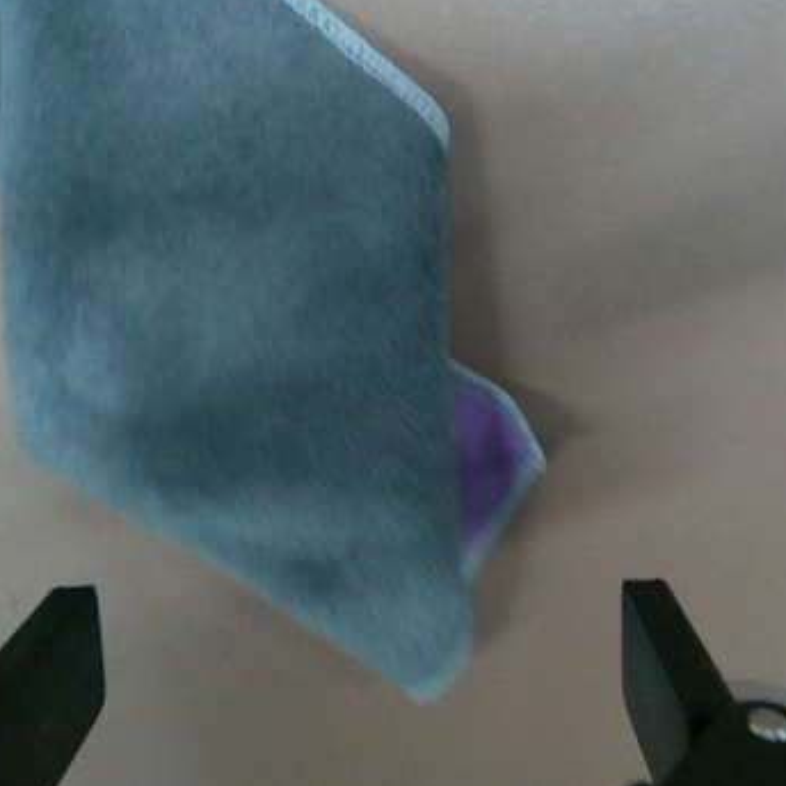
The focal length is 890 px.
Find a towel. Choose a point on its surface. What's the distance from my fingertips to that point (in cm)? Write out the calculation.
Where the fingertips would meet: pixel (365, 592), depth ≈ 16.4 cm
Towel: pixel (218, 174), depth ≈ 24.2 cm
Ahead = object depth - fingertip depth = 24.2 - 16.4 = 7.8 cm
Right of the fingertips ≈ -4.5 cm
Down from the fingertips ≈ -8.6 cm
Distance = √(ahead² + right² + down²) = √(7.8² + (-4.5)² + (-8.6)²) = 12.5 cm
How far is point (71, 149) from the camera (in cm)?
24.1
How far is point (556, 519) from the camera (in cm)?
25.9
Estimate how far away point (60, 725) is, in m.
0.13
